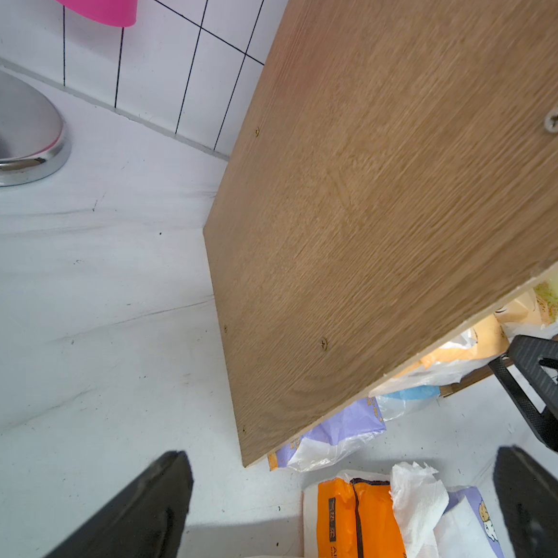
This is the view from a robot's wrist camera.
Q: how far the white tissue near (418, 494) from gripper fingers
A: Approx. 22.3 centimeters
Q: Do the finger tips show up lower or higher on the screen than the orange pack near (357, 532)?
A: Higher
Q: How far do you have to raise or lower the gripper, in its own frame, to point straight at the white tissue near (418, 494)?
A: Down: 18.4 centimeters
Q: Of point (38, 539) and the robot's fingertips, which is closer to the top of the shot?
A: The robot's fingertips
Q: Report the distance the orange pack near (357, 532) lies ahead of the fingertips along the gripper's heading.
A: Approx. 7.8 centimeters
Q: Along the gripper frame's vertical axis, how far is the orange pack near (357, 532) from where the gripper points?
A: Down: 19.3 centimeters
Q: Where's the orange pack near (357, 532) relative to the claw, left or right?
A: Right
